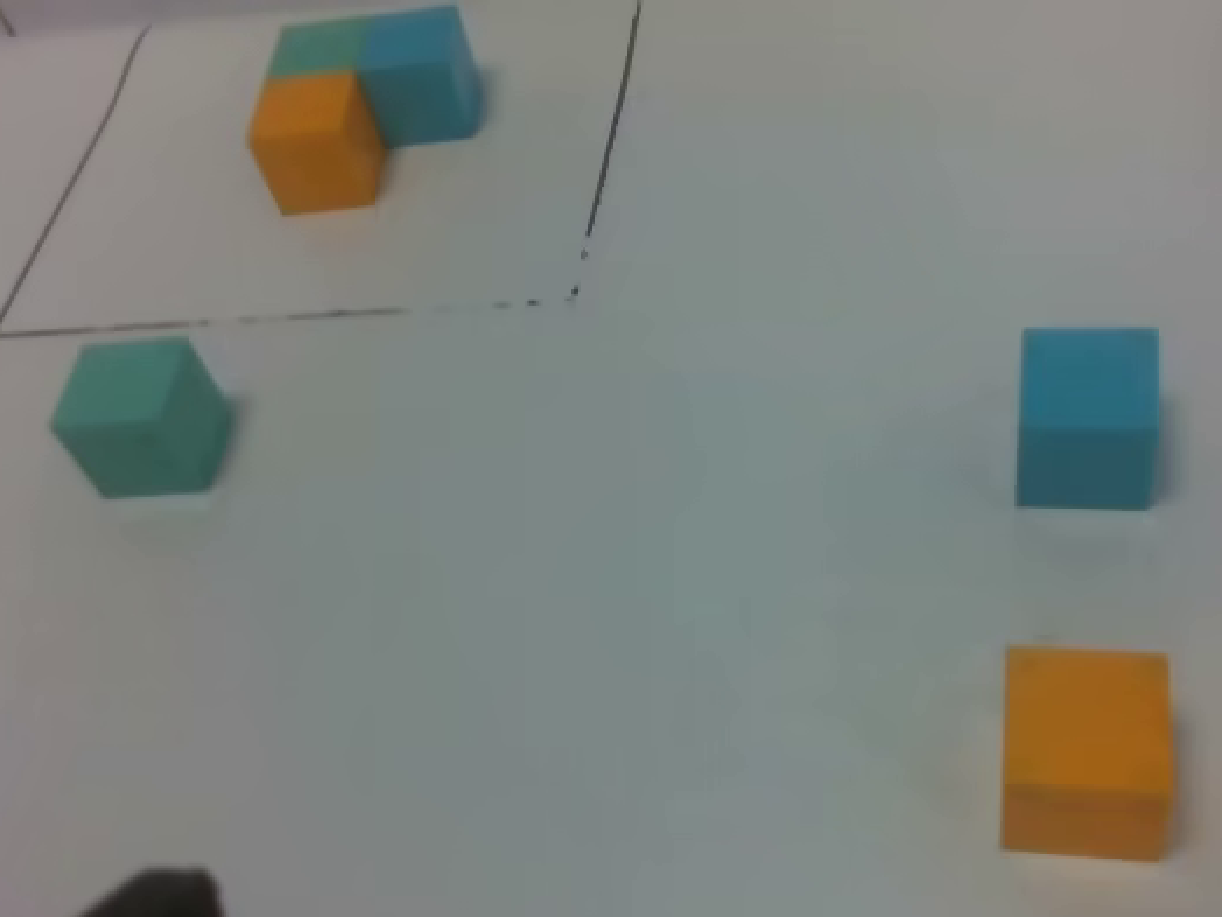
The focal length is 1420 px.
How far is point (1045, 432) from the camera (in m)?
0.42
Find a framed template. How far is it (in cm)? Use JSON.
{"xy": [402, 299], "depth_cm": 55.2}
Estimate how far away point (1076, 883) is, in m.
0.37
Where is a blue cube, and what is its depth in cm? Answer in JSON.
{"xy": [1087, 418], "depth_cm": 41.5}
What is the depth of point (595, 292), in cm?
53.8
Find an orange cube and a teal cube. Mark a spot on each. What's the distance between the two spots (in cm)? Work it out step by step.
Orange cube: at (1087, 752), depth ≈ 35.3 cm
Teal cube: at (141, 418), depth ≈ 47.4 cm
Offset across the image ≈ 29.5 cm
Depth offset = 47.4 − 35.3 = 12.1 cm
Total distance = √(offset across the image² + depth offset²) = √(29.5² + 12.1²) = 31.9 cm
